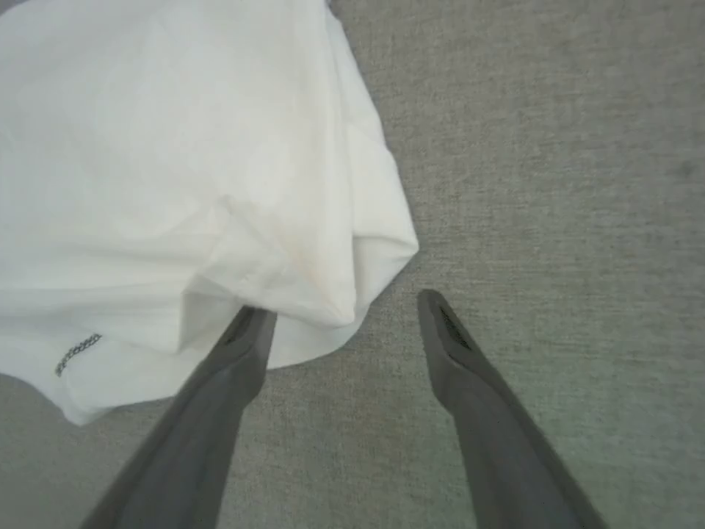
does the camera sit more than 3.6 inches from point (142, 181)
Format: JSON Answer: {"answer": true}
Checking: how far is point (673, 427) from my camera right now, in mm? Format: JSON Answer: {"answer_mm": 83}
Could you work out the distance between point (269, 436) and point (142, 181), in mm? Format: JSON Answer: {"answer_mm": 104}
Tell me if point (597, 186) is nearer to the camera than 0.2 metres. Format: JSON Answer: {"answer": true}
